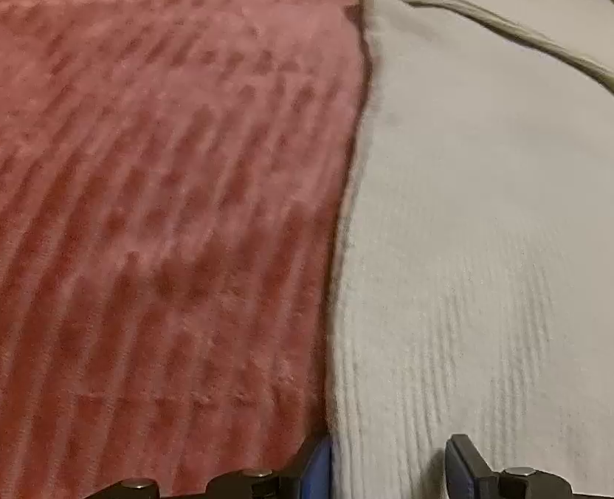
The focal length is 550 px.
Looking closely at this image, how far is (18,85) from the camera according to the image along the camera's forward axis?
0.694 ft

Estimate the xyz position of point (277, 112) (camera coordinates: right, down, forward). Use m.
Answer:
(-0.014, -0.061, 0.242)

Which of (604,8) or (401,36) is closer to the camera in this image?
(401,36)

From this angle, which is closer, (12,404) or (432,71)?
(12,404)

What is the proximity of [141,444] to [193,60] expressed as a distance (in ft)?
0.574

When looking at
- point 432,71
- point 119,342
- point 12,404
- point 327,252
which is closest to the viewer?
point 12,404

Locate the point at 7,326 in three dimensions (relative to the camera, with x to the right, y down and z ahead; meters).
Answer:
(-0.099, 0.022, 0.161)

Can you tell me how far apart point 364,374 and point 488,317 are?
0.057 meters

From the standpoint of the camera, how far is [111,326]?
17.4cm

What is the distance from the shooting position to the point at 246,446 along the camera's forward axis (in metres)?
0.163

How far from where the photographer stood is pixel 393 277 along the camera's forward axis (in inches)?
7.41

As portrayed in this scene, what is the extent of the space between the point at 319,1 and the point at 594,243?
0.710 feet

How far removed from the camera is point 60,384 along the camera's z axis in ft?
0.527

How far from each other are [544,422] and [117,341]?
0.149m

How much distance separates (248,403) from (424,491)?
0.203ft

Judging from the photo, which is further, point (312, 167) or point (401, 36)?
point (401, 36)

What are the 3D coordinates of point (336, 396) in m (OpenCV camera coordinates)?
(0.008, 0.043, 0.158)

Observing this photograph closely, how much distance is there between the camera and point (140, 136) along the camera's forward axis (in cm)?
21.3

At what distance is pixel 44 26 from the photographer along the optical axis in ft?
0.783

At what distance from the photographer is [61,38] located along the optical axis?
0.779 feet

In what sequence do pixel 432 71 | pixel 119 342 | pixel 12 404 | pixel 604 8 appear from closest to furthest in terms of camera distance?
pixel 12 404, pixel 119 342, pixel 432 71, pixel 604 8

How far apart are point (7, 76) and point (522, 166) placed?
244 mm

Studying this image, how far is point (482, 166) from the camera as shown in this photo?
0.783 feet
